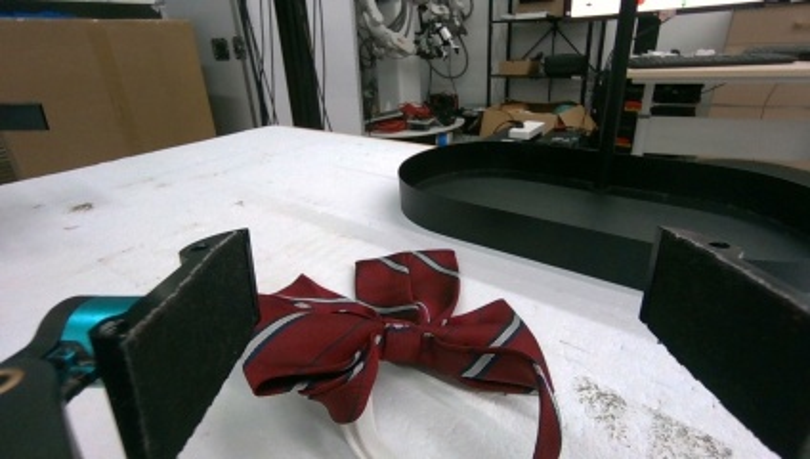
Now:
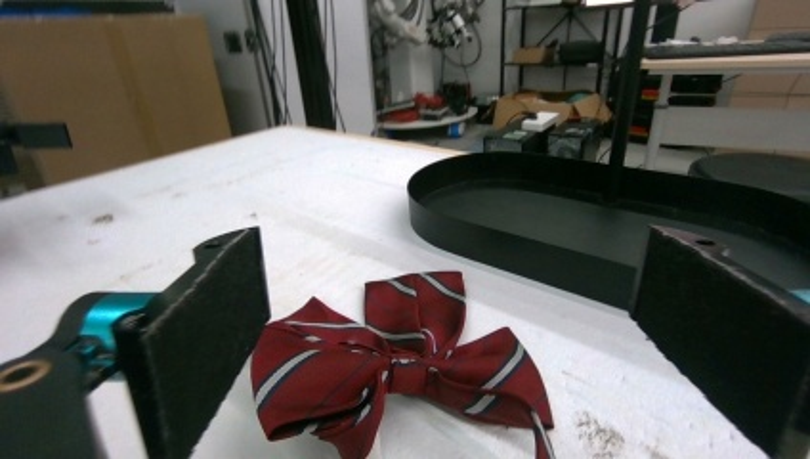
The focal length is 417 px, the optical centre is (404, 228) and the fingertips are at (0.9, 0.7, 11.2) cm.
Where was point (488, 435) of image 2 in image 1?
[486, 401]
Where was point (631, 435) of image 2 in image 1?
[633, 398]
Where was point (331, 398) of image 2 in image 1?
[321, 358]
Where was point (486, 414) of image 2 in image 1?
[484, 375]
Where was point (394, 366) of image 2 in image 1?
[387, 331]
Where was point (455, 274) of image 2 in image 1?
[448, 252]
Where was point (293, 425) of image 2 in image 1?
[280, 381]
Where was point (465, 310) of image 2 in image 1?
[459, 285]
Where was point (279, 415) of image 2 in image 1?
[266, 370]
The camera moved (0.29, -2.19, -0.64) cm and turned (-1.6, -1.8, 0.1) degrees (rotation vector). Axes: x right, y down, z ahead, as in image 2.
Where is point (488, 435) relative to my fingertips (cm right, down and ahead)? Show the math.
Same point in image 1: (486, 401)
Lens distortion: small
Corrected for the turn = (486, 401) rotated by (1.6, 1.8, -0.1) degrees = (499, 388)
Shift in y = 388 - 435 = -47 px
Pixels from centre = 388 - 228 = 160 px
Depth = (focal length * move down - pixels from centre * move ahead) / shift = (417 * (-2.19) - 160 * (-0.64)) / (-47) = (-913.23 - (-102.4)) / (-47) = -810.83 / (-47) = 17.3 cm
Right of the camera = (x - centre x) * depth / focal length = (488 - 404) * 17.3 / 417 = 3.5 cm
Down from the camera = (y - centre y) * depth / focal length = (435 - 228) * 17.3 / 417 = 8.6 cm
From the fingertips = (right, down, depth) - fingertips = (3.5, 8.6, 17.3) - (0.9, 0.7, 11.2) = (2.6, 7.9, 6.1) cm
Between the fingers? no
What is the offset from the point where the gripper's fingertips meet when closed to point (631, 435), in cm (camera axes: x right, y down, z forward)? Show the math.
Same point in image 1: (633, 398)
Lens distortion: small
Corrected for the turn = (633, 398) rotated by (1.6, 1.8, -0.1) degrees = (648, 387)
Shift in y = 387 - 435 = -48 px
Pixels from centre = 387 - 228 = 159 px
Depth = (focal length * move down - pixels from centre * move ahead) / shift = (417 * (-2.19) - 159 * (-0.64)) / (-48) = (-913.23 - (-101.76)) / (-48) = -811.47 / (-48) = 16.9 cm
Right of the camera = (x - centre x) * depth / focal length = (631 - 404) * 16.9 / 417 = 9.2 cm
Down from the camera = (y - centre y) * depth / focal length = (435 - 228) * 16.9 / 417 = 8.4 cm
From the fingertips = (right, down, depth) - fingertips = (9.2, 8.4, 16.9) - (0.9, 0.7, 11.2) = (8.3, 7.7, 5.7) cm
Between the fingers? no
